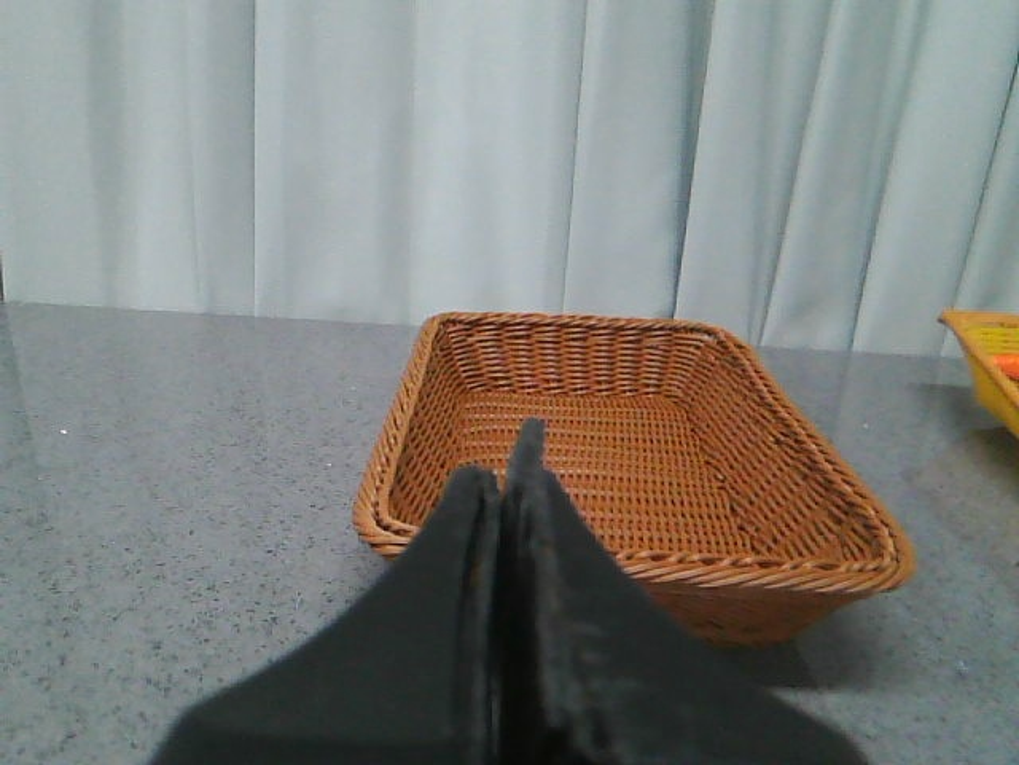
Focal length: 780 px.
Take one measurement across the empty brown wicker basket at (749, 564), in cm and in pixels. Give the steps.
Physical span ≈ 26.5 cm
Opposite edges: (394, 401), (904, 533)
Span in pixels = sqrt((904 - 394)^2 + (533 - 401)^2) = 527 px
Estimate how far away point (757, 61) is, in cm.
71.3
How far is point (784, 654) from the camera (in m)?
0.36
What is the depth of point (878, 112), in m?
0.74
